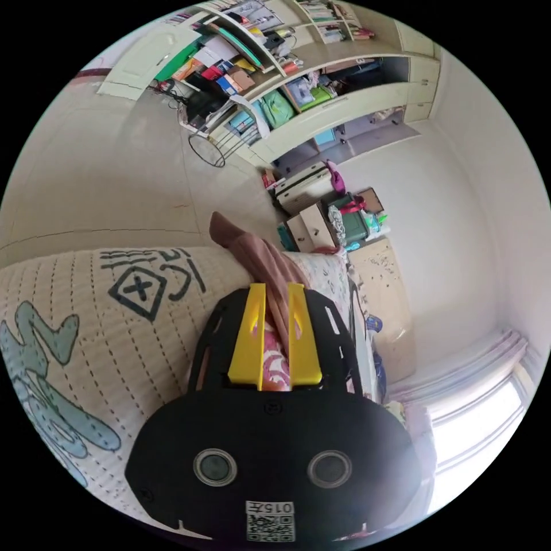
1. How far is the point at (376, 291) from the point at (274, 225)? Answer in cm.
Approx. 188.4 centimeters.
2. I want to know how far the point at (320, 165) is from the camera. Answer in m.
Approx. 1.943 meters.
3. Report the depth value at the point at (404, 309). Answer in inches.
Approx. 86.0 inches.
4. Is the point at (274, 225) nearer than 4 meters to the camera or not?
Yes.
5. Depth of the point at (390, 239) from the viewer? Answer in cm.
Approx. 215.3 centimeters.
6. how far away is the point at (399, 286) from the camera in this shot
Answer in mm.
Approx. 2188 millimeters.
